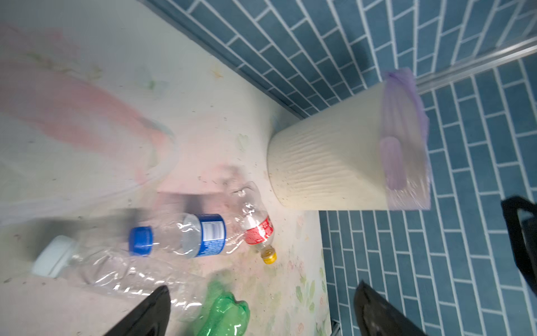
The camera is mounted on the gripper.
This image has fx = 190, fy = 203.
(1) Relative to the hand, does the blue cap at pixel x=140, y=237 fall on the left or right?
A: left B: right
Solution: A
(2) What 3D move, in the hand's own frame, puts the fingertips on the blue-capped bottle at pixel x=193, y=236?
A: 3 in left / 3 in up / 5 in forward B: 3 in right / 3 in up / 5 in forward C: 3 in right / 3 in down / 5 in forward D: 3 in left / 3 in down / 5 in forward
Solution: D
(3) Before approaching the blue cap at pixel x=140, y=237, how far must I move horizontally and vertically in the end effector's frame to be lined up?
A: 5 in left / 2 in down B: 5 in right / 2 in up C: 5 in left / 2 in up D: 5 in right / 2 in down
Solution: A
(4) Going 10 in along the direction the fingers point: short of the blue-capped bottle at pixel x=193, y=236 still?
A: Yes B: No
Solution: B
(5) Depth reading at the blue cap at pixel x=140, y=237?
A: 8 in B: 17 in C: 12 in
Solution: A
